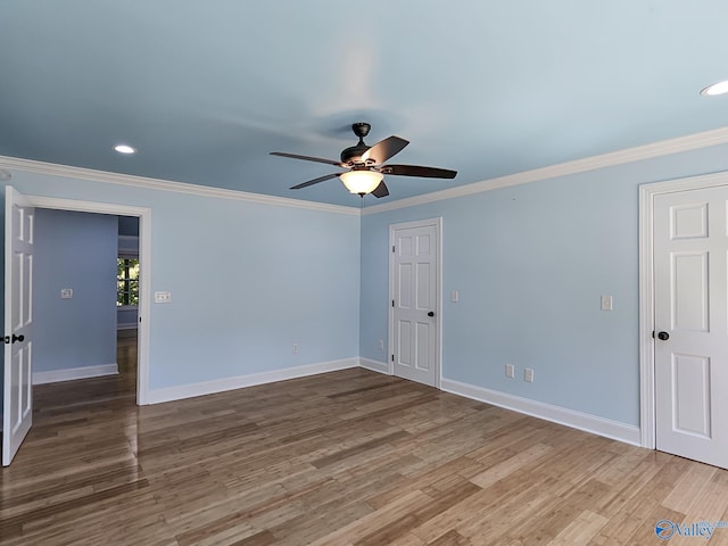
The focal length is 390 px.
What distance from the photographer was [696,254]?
9.73ft

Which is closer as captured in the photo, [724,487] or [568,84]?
[568,84]

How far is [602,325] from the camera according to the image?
3451 millimetres

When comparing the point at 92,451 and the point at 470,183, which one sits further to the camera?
the point at 470,183

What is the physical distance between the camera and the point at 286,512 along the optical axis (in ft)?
7.59

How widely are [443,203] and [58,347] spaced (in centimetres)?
542

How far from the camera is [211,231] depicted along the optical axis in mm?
4672

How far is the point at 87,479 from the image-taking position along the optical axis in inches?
105

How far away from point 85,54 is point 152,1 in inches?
24.7

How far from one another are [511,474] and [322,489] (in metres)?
1.34

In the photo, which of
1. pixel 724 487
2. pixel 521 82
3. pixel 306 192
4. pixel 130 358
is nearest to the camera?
pixel 521 82

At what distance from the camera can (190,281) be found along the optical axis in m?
4.54

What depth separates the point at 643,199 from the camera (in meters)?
3.21

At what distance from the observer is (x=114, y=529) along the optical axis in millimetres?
2148

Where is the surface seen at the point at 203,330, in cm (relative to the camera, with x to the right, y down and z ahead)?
(-192, 69, 463)

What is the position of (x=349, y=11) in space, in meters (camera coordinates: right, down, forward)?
(-0.06, -1.04, 1.55)

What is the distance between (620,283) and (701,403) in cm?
104

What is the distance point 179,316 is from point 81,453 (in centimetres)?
168

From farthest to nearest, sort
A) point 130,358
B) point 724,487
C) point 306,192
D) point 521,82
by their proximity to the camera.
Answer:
point 130,358
point 306,192
point 724,487
point 521,82

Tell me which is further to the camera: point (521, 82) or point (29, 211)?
point (29, 211)

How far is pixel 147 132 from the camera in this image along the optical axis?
9.37 ft

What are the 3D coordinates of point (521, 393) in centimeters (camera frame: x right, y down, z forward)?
(164, 125, 403)

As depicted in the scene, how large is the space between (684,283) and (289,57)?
3288 mm
